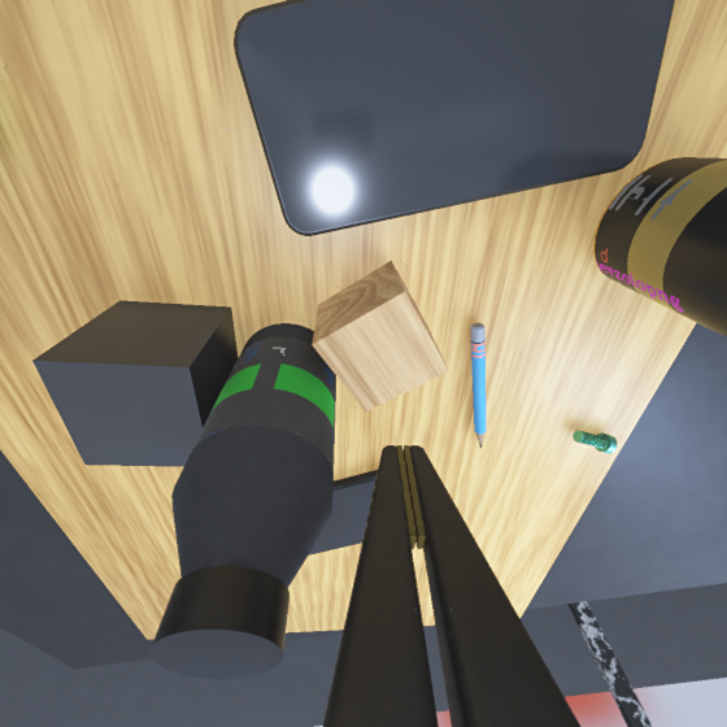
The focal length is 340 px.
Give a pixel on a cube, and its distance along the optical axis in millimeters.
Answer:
(377,339), 134 millimeters

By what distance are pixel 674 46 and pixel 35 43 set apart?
0.22 meters

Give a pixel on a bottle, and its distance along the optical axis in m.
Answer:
(251, 509), 0.092 m

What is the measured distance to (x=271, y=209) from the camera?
5.71 inches

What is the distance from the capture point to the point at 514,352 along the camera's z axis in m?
0.19

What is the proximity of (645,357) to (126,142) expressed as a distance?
27.3 cm

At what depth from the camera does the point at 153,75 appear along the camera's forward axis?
0.12 meters

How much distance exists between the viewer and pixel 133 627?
348 millimetres

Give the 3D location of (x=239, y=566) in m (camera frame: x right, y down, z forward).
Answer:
(-0.031, 0.051, 0.085)

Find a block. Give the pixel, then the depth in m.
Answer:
[140, 381], 0.123 m

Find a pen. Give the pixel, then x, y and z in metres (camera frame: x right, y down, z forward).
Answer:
[478, 379], at (0.064, 0.009, 0.190)

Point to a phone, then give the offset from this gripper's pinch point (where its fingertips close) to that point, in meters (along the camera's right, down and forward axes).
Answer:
(443, 99), offset (0.012, -0.130, -0.021)

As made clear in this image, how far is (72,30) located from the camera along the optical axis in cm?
11.3

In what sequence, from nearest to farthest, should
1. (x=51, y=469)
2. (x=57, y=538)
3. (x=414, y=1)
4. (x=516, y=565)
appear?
(x=414, y=1) < (x=51, y=469) < (x=57, y=538) < (x=516, y=565)

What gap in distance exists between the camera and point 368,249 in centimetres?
15.6

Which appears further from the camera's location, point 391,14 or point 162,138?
point 162,138

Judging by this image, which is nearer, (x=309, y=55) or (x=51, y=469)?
(x=309, y=55)

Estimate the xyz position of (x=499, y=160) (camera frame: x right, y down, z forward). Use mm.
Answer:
(53, -79, 132)

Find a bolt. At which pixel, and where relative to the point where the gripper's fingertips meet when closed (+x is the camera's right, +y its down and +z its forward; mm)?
[596,440], offset (133, 13, 76)

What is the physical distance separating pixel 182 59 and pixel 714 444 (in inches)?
14.65

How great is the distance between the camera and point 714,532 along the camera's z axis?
0.30 meters

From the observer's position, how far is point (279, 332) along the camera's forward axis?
0.16 metres

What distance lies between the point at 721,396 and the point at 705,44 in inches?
7.69
